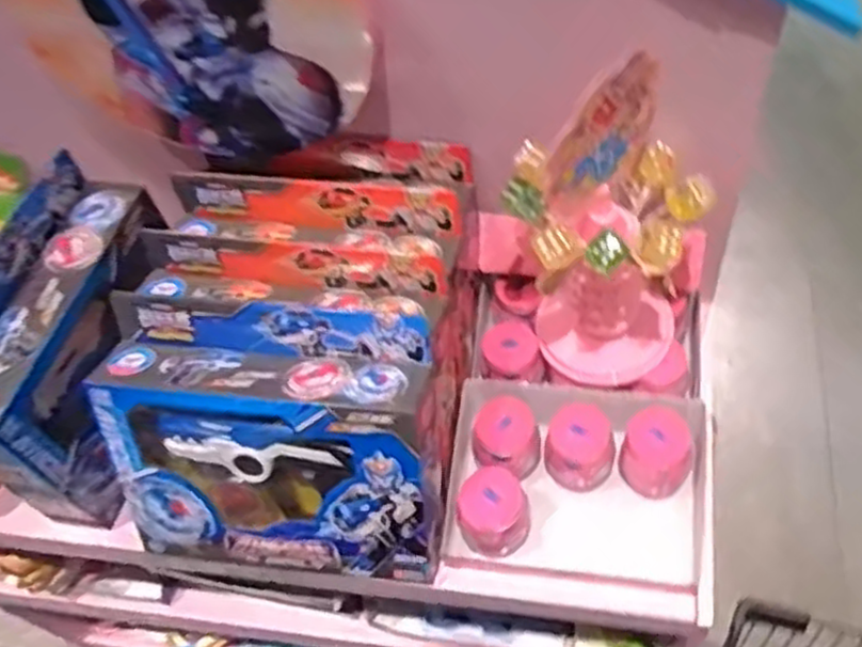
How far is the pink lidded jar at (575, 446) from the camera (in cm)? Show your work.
Edge pixels: (577, 401), (577, 492)
Actual size ≈ 8.5 cm
Apparent size = 492 - 401 = 91 px
Focal length ≈ 780 px
Distance from the camera = focal length × actual size / apparent size = 780 × 8.5 / 91 = 72.9 cm
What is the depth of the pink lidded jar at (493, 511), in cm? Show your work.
Edge pixels: (491, 465), (491, 556)
Actual size ≈ 8.2 cm
Apparent size = 556 - 465 = 91 px
Distance from the camera = focal length × actual size / apparent size = 780 × 8.2 / 91 = 70.3 cm
